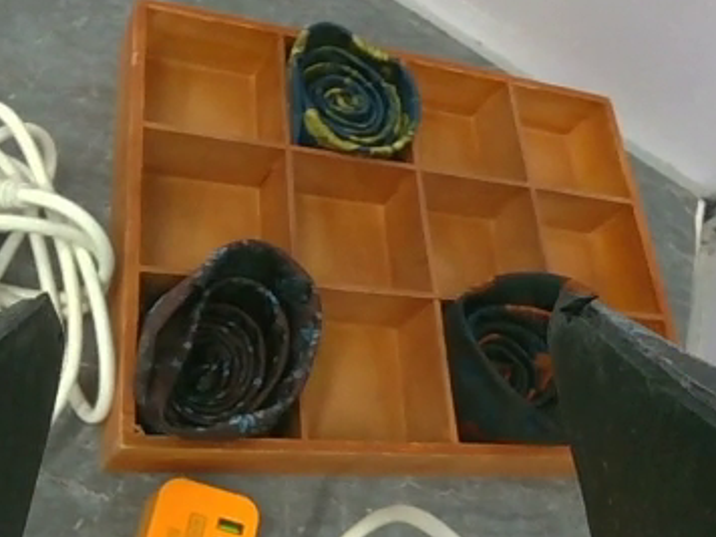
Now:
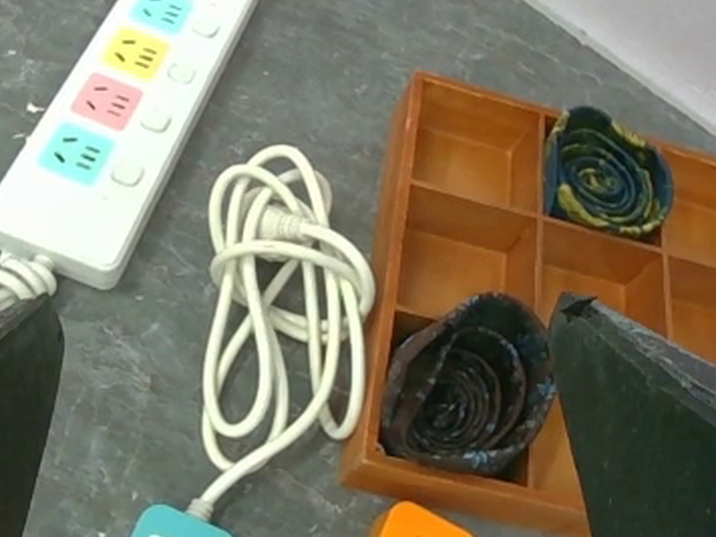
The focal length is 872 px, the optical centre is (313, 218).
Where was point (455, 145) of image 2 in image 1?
[193, 76]
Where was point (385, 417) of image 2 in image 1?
[140, 395]
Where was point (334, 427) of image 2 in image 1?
[88, 410]
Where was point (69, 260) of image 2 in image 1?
out of view
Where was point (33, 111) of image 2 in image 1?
out of view
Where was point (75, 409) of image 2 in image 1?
out of view
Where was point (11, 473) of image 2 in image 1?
on the gripper
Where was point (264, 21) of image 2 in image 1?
out of view
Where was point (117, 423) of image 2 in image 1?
out of view
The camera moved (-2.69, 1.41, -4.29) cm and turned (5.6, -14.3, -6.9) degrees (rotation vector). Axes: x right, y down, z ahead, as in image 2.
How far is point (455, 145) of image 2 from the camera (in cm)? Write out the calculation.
Same point in image 1: (193, 76)
Lens distortion: small
Corrected for the turn = (193, 76) rotated by (-5.6, 14.3, 6.9) degrees = (424, 163)
Parallax in x = 424 - 455 = -31 px
Pixels from centre = 424 - 313 = 111 px
Depth = (focal length * move right - pixels from centre * move ahead) / parallax = (872 * (-2.69) - 111 * (-4.29)) / (-31) = (-2345.68 - (-476.19)) / (-31) = -1869.49 / (-31) = 60.3 cm
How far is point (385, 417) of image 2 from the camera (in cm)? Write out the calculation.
Same point in image 1: (140, 395)
Lens distortion: small
Corrected for the turn = (140, 395) rotated by (-5.6, 14.3, 6.9) degrees = (333, 472)
Parallax in y = 472 - 417 = 55 px
Pixels from centre = 472 - 218 = 254 px
Depth = (focal length * move down - pixels from centre * move ahead) / parallax = (872 * 1.41 - 254 * (-4.29)) / 55 = (1229.52 - (-1089.66)) / 55 = 2319.18 / 55 = 42.2 cm
